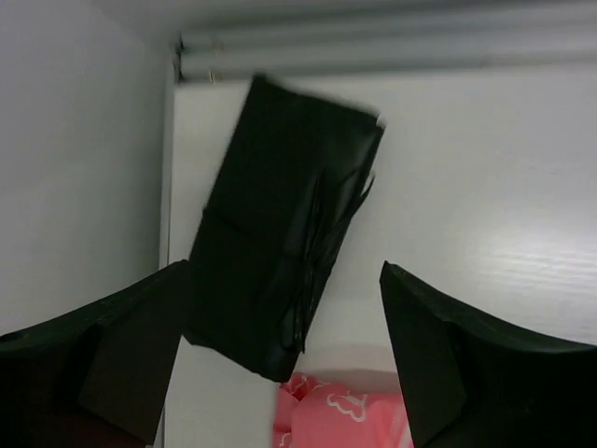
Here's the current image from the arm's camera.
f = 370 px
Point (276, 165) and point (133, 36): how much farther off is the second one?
Looks like 100 mm.

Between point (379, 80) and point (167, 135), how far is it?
That's roughly 220 mm.

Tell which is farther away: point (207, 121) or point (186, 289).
Point (207, 121) is further.

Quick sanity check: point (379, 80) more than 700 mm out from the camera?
nope

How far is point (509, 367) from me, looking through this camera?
Its depth is about 59 mm.

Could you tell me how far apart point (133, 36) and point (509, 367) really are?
My estimate is 475 mm.

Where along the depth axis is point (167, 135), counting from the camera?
I'd estimate 381 mm.

